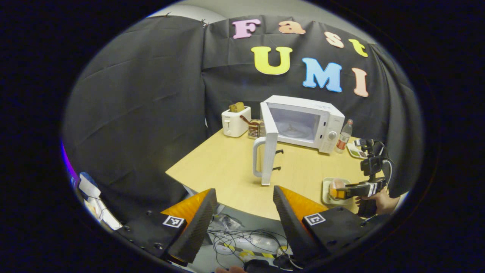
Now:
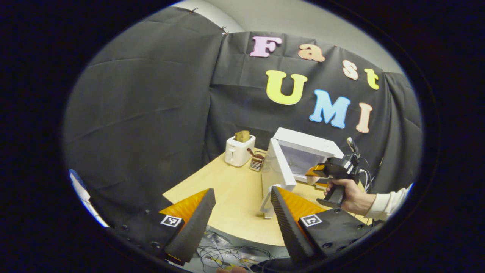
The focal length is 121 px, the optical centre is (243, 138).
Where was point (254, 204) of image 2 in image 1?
[251, 170]
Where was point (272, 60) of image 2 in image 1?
[255, 38]
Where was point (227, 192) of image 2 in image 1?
[226, 159]
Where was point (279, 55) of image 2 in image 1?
[260, 33]
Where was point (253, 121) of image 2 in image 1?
[248, 95]
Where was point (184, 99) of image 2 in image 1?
[178, 86]
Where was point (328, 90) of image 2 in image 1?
[316, 58]
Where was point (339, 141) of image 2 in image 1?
[339, 105]
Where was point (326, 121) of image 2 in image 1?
[321, 86]
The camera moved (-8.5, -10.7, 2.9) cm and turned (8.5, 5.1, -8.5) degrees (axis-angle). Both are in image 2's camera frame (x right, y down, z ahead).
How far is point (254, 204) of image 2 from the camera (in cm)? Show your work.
In image 1: (251, 170)
Lens distortion: too large to triangulate
Depth by eye ~ 47.7 cm
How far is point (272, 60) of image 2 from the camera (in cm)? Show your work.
In image 1: (255, 38)
Lens distortion: too large to triangulate
Depth by eye ~ 86.3 cm
